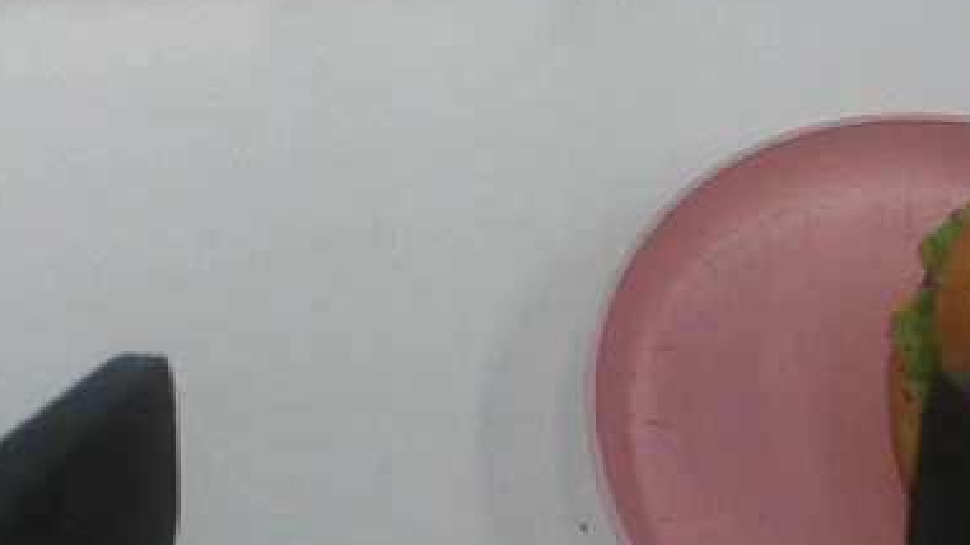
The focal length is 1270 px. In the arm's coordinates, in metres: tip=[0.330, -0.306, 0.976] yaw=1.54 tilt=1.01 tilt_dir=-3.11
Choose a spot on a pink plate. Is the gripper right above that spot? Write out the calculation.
Pink plate: pixel (762, 421)
Going straight down, the gripper lands: below the image
Gap right in the image ≈ 0.046 m
Gap up in the image ≈ 0.108 m
Image right, in the arm's axes = (cos(yaw), sin(yaw)) = (cos(1.54), sin(1.54)) = (0.031, 1.000)
Image up, in the arm's axes = (-sin(yaw), cos(yaw)) = (-1.000, 0.031)
Move = gap right * image right + gap up * image up = 0.046 * (0.031, 1.000) + 0.108 * (-1.000, 0.031) = (-0.107, 0.049) m
New position = tip + move = (0.330, -0.306) + (-0.107, 0.049) = (0.223, -0.257) m
Distance to move = sqrt((-0.107)^2 + 0.049^2) = 0.118 m
Lined up (within 0.02 m)? 0.118 >= 0.02, so no
